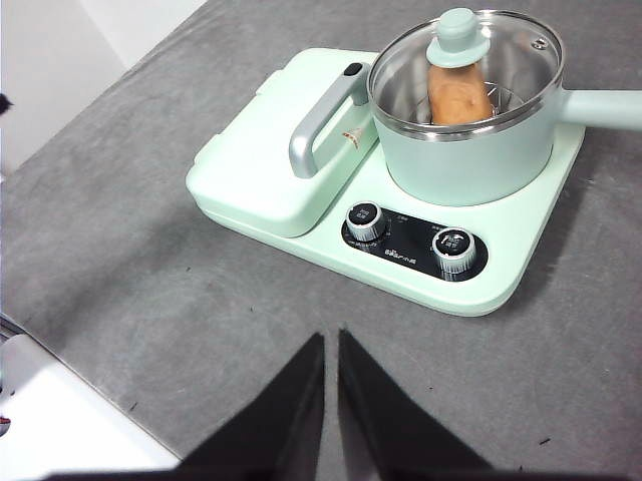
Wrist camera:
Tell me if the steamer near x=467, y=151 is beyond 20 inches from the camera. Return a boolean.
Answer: false
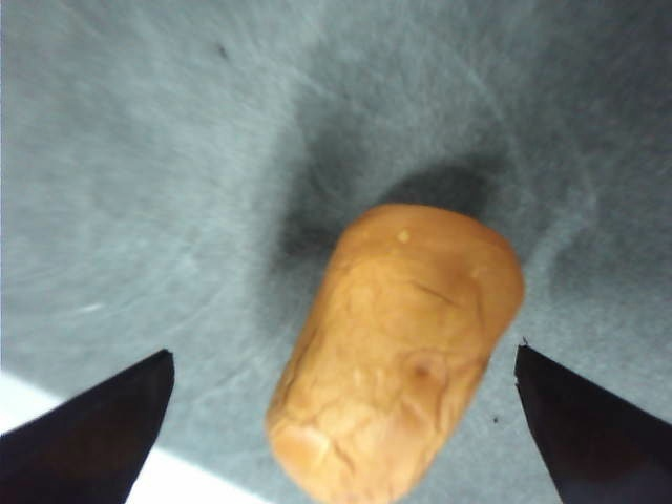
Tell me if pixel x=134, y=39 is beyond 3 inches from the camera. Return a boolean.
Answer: true
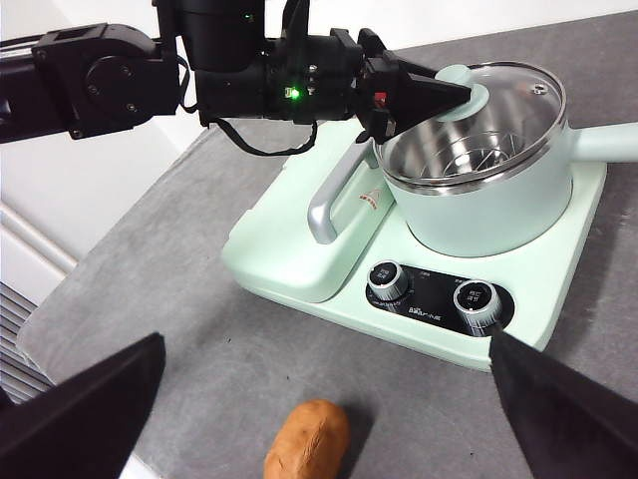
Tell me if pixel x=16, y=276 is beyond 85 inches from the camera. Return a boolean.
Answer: false
